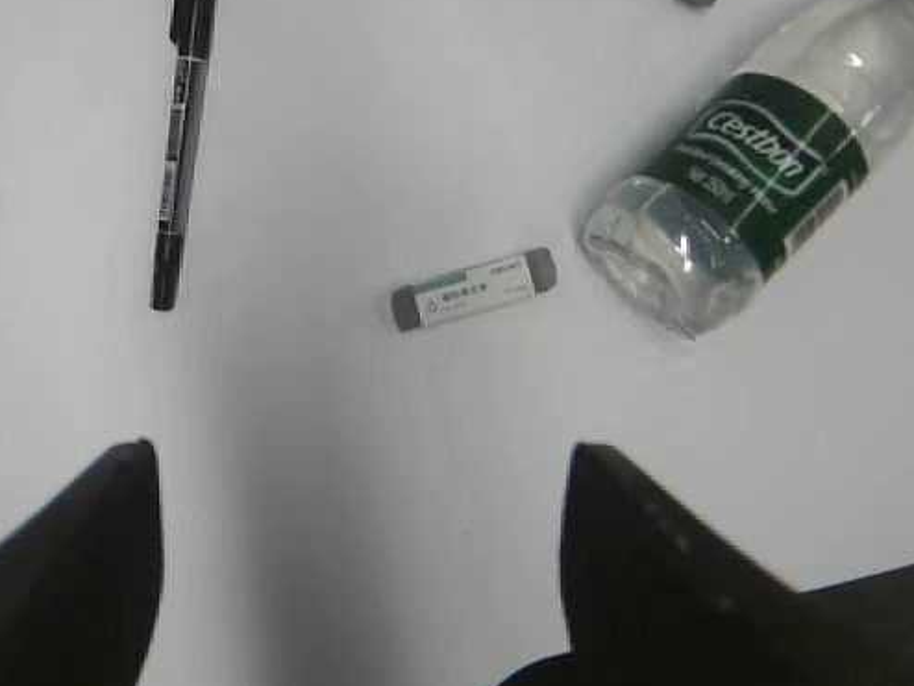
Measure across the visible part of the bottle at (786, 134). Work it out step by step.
Actual size ≈ 5.3 cm
Opposite edges: (731, 77), (846, 198)
Size in pixels = √((846 − 731)² + (198 − 77)²) = 167 px
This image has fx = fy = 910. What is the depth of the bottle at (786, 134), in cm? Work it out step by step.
Depth = focal length × actual size / size in pixels = 910 × 5.3 / 167 = 28.9 cm
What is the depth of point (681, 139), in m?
0.305
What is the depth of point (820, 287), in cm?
33.5
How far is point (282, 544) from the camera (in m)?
0.330
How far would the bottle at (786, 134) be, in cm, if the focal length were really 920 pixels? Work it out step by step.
Depth = focal length × actual size / size in pixels = 920 × 5.3 / 167 = 29.2 cm
